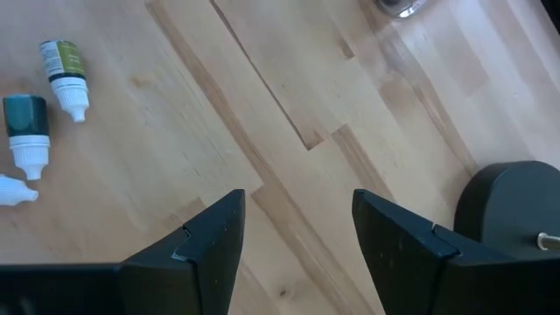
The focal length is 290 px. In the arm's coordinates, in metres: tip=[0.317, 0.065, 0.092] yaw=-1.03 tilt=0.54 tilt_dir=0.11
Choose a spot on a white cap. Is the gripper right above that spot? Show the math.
White cap: at (28, 145)
Where the gripper would land: (259, 200)
Offset right in the picture ≈ -0.136 m
Offset up in the picture ≈ 0.030 m
Picture right, in the arm's axes = (cos(yaw), sin(yaw)) = (cos(-1.03), sin(-1.03)) = (0.515, -0.857)
Picture up, in the arm's axes = (-sin(yaw), cos(yaw)) = (0.857, 0.515)
Move = offset right * picture right + offset up * picture up = -0.136 * (0.515, -0.857) + 0.030 * (0.857, 0.515) = (-0.044, 0.132) m
New position = tip + move = (0.317, 0.065) + (-0.044, 0.132) = (0.273, 0.197) m
Distance to move = sqrt((-0.044)^2 + 0.132^2) = 0.139 m
Lined up (within 0.02 m)? 0.139 >= 0.02, so no
